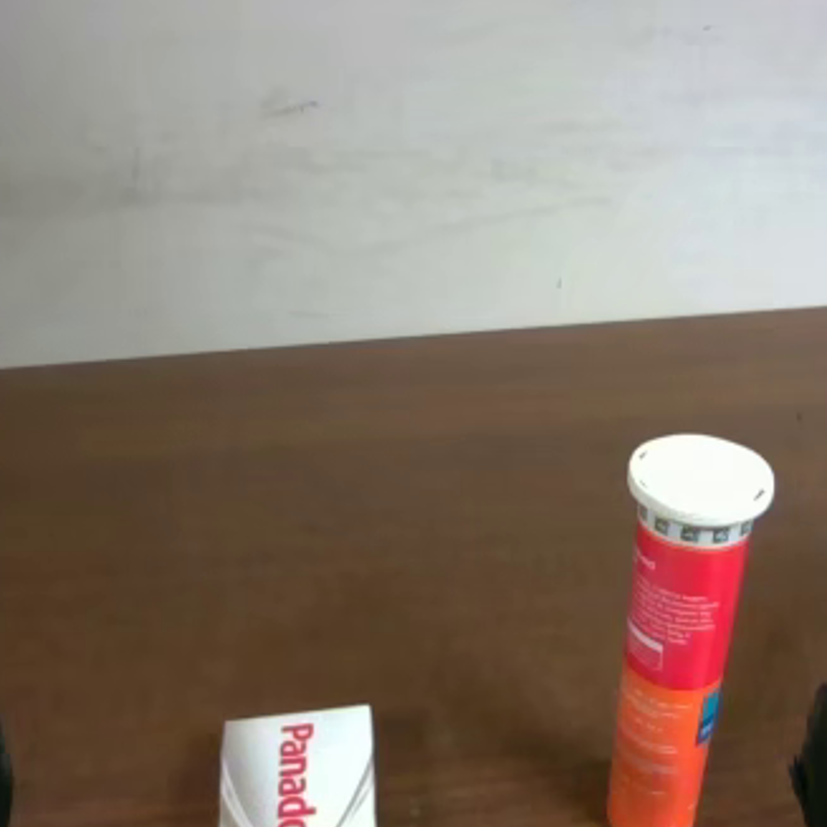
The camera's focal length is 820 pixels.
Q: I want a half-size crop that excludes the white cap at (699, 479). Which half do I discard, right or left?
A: Right.
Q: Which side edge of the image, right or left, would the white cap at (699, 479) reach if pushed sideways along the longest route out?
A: Left.
